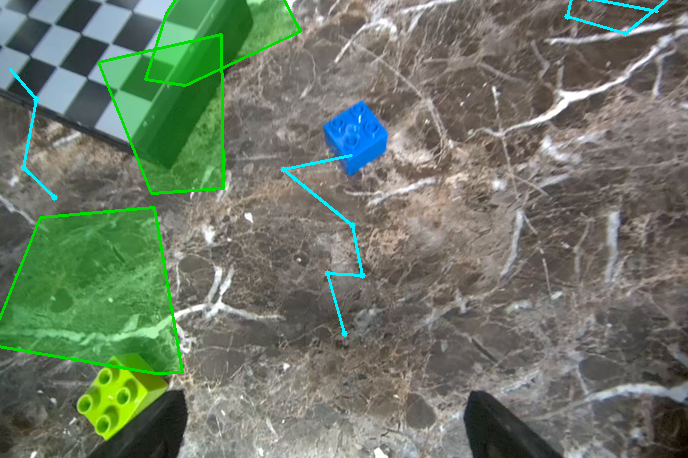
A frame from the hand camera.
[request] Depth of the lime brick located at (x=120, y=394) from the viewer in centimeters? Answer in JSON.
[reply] {"value_cm": 15.9}
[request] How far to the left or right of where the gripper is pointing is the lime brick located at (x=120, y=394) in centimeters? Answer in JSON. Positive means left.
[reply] {"left_cm": 11.6}
